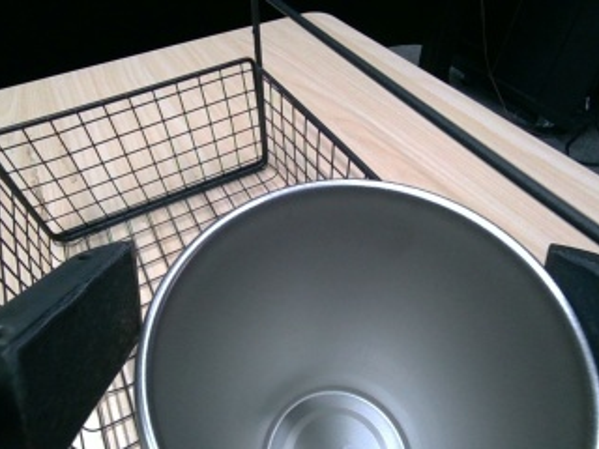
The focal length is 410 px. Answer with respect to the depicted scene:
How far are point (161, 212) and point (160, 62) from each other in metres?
0.209

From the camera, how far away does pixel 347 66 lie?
0.381 m

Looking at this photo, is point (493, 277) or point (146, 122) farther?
point (146, 122)

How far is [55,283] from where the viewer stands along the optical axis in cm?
6.8

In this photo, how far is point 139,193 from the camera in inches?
10.69

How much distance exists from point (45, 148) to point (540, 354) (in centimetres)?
34.0

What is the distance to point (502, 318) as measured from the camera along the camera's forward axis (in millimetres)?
97

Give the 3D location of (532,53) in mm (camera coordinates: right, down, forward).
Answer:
(713, -524, 1246)

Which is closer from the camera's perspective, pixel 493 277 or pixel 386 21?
pixel 493 277

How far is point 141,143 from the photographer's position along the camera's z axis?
310mm

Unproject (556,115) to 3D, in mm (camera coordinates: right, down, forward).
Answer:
(806, -343, 1275)

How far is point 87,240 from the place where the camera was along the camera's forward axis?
0.243 meters

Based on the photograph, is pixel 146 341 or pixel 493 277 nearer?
pixel 146 341

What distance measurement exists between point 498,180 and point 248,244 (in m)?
0.224

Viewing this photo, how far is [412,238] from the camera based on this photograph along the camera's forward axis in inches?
4.28

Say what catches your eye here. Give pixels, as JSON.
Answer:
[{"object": "basket", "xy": [115, 176]}, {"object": "cup", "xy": [367, 317]}]

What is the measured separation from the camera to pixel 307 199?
107 millimetres

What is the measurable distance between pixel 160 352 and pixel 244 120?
27.0 centimetres
